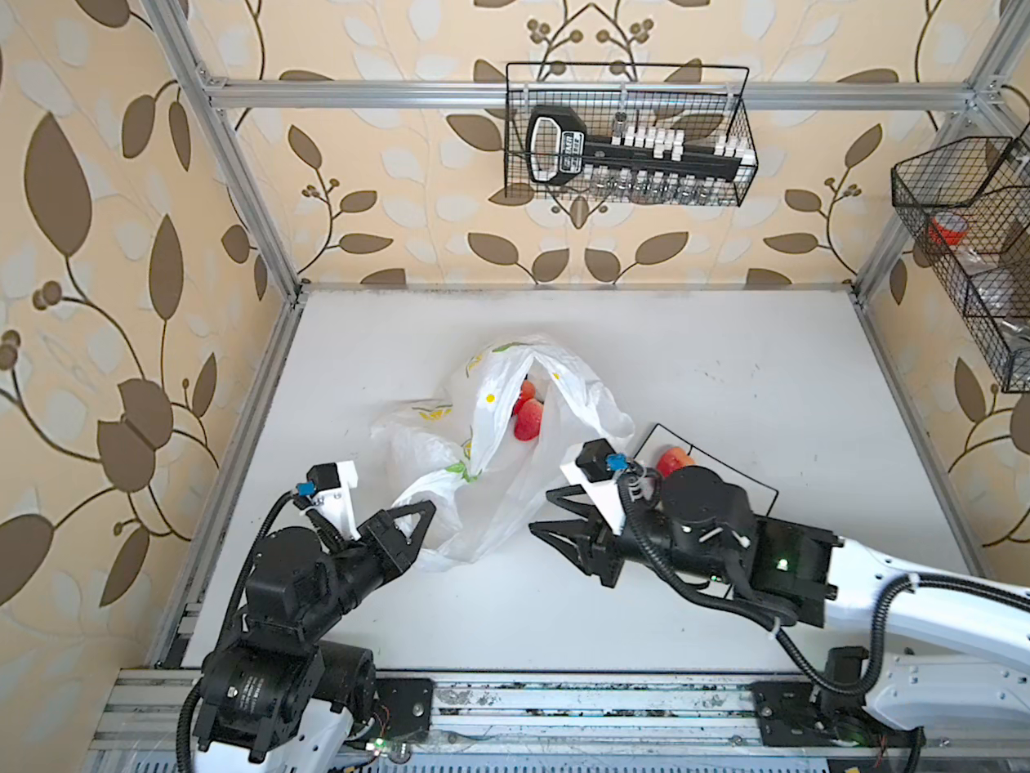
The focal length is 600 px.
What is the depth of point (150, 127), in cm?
85.5
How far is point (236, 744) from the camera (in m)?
0.49
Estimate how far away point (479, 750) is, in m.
0.73
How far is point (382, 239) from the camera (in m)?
1.18
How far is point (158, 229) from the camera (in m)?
0.86
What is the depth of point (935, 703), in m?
0.56
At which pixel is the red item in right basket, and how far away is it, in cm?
(943, 235), 90.2 cm
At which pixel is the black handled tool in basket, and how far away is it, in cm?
(559, 149), 86.0 cm
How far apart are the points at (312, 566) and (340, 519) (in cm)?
11.1
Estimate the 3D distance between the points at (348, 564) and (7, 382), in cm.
40.2
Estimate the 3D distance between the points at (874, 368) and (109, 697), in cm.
128.5
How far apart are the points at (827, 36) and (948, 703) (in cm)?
85.4
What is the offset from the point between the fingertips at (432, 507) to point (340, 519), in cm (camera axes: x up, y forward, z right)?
0.7, -7.4, -8.5
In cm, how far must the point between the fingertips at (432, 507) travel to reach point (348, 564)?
12.9
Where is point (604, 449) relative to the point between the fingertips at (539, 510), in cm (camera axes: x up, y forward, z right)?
8.3, -9.6, 6.1
